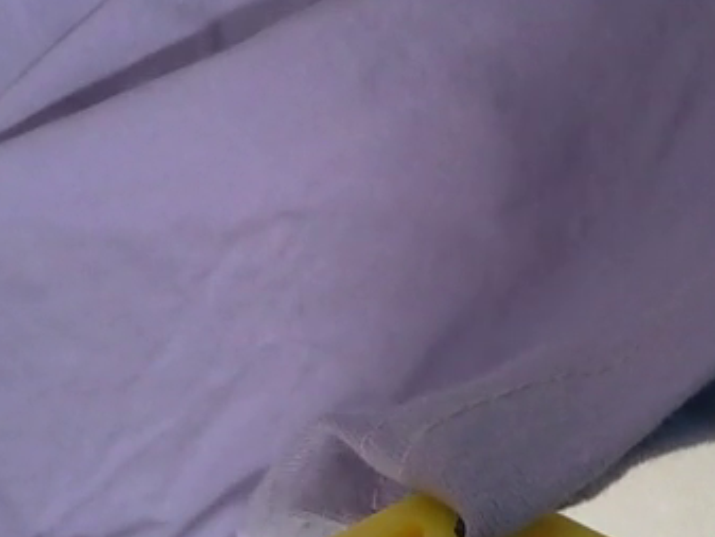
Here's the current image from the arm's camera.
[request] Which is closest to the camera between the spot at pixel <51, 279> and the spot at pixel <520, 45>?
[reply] The spot at pixel <520, 45>
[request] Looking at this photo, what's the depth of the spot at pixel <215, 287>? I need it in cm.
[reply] About 27.7 cm
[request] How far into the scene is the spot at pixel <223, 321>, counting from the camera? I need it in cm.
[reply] About 27.7 cm
